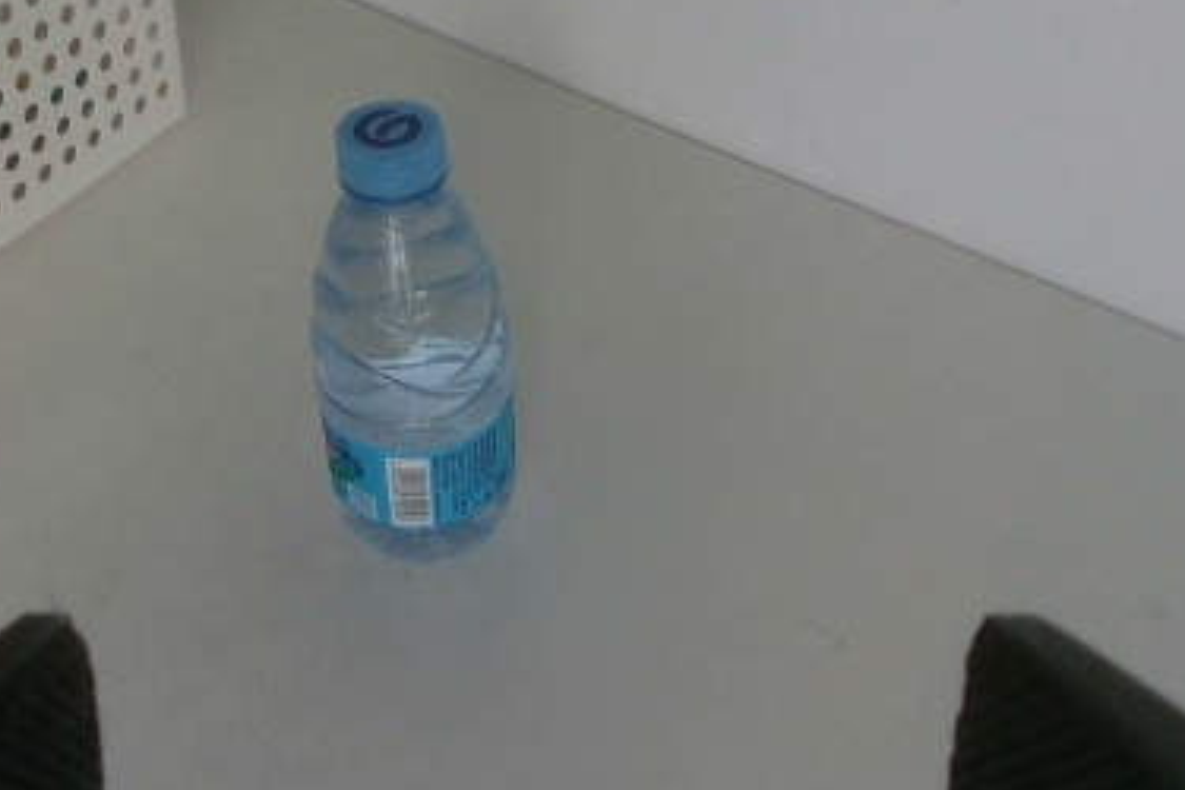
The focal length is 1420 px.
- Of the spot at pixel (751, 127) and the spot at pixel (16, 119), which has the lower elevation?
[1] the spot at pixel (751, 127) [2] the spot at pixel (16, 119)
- [1]
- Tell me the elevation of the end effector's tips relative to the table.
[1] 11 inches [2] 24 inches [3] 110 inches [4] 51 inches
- [1]
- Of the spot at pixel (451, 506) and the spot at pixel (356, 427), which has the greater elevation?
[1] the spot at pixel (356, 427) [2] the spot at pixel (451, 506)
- [1]
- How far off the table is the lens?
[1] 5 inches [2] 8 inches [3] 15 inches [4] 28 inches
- [3]
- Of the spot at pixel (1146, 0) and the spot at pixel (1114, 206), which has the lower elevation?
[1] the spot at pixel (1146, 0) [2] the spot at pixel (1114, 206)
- [2]
